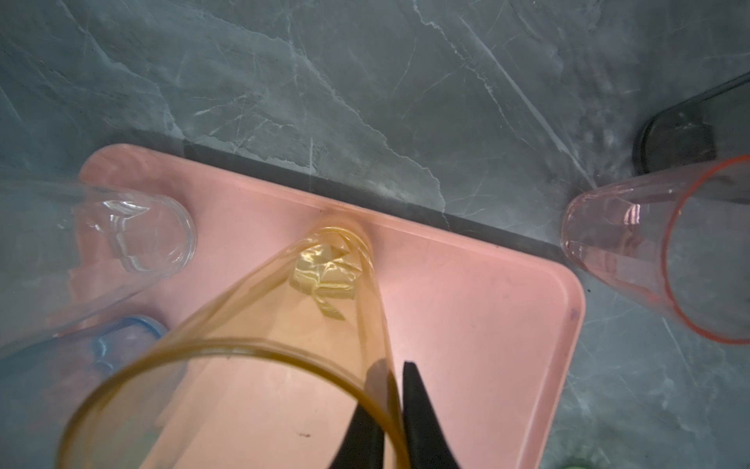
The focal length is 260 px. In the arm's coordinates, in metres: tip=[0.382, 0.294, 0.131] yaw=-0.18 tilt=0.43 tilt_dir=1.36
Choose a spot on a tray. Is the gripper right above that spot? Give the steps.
Tray: at (467, 292)
Spot straight below the gripper: (385, 292)
Offset right in the image: about 0.066 m
Offset up in the image: about 0.000 m
Image right, in the arm's axes = (cos(yaw), sin(yaw)) = (cos(-0.18), sin(-0.18)) = (0.984, -0.179)
Image up, in the arm's axes = (-sin(yaw), cos(yaw)) = (0.179, 0.984)
Move = offset right * image right + offset up * image up = 0.066 * (0.984, -0.179) + 0.000 * (0.179, 0.984) = (0.065, -0.012) m
Target = tip + move = (0.382, 0.294) + (0.065, -0.012) = (0.447, 0.282) m
Length of the move = sqrt(0.065^2 + (-0.012)^2) = 0.066 m
Lined up (within 0.02 m)? 0.066 >= 0.02, so no
